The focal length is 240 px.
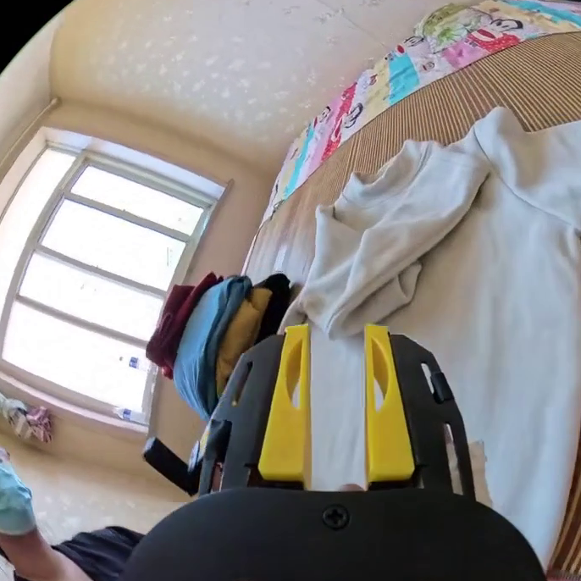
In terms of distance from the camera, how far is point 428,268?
0.27 metres

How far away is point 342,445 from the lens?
27.6cm

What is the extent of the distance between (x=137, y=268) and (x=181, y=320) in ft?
4.51

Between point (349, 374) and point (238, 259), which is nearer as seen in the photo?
point (349, 374)

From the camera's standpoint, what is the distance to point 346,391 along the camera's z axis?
31.0 cm

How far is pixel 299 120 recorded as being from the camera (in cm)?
156.8

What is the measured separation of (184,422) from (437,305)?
1781 mm

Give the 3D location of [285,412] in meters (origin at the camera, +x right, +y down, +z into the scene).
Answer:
(-0.003, 0.039, 0.071)

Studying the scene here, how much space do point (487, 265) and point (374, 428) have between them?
245mm

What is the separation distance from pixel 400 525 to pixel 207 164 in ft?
8.00

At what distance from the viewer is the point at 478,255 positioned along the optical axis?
217mm

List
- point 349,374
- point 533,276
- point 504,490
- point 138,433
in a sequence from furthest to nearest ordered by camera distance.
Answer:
point 138,433 > point 349,374 > point 533,276 > point 504,490

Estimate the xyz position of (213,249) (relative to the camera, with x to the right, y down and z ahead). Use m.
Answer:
(-0.614, -0.335, 1.898)

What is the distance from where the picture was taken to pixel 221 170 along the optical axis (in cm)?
204.3

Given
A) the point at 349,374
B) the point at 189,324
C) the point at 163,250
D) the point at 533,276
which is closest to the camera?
the point at 533,276

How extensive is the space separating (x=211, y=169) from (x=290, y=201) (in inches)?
54.91

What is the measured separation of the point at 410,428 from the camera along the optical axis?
0.06 metres

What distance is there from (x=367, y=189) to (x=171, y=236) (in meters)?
1.91

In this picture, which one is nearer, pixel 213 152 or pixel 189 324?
pixel 189 324

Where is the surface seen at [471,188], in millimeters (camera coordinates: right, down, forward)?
(223, -145, 241)

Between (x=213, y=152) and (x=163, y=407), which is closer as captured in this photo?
(x=163, y=407)

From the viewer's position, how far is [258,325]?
0.57 m

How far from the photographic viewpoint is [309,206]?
79.3 centimetres
